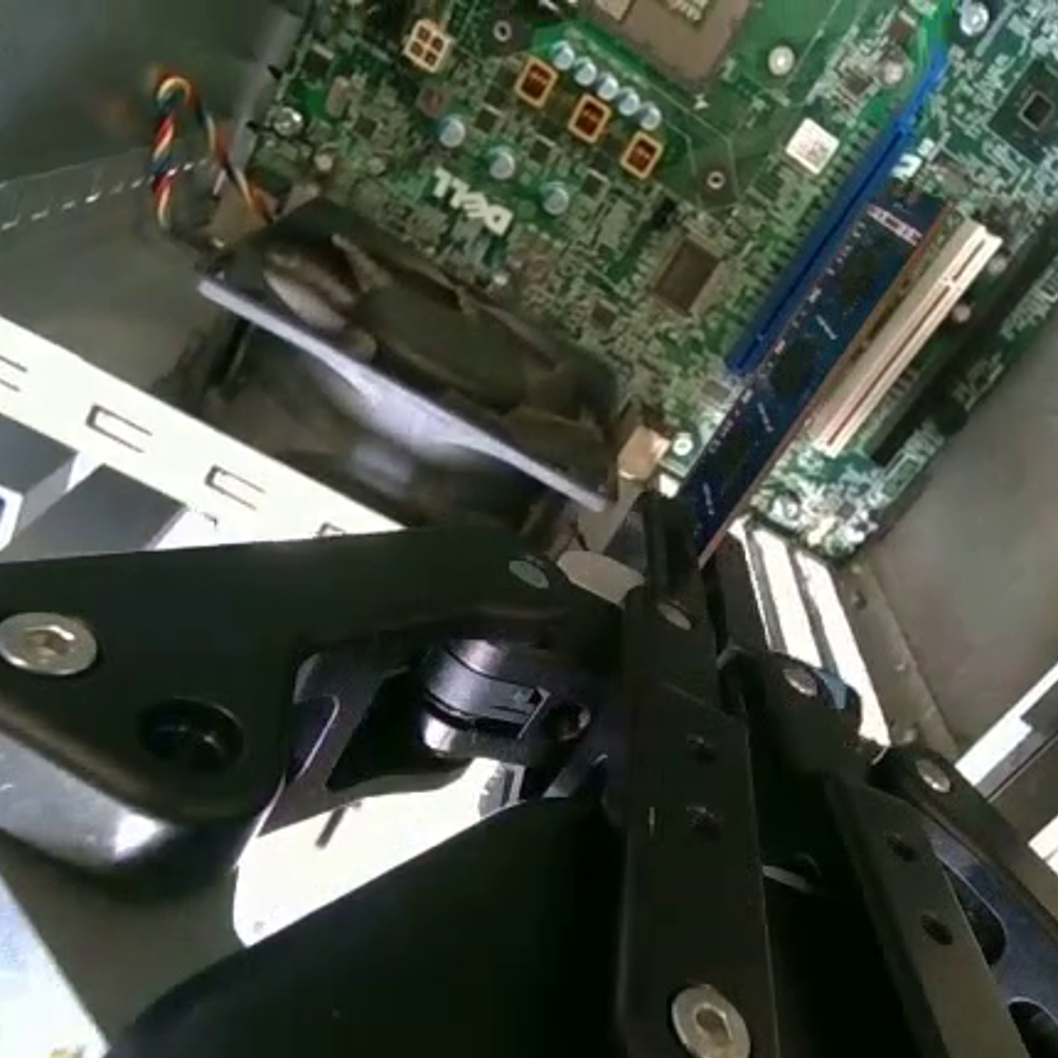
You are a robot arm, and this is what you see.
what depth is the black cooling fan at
approximately 7.7 in
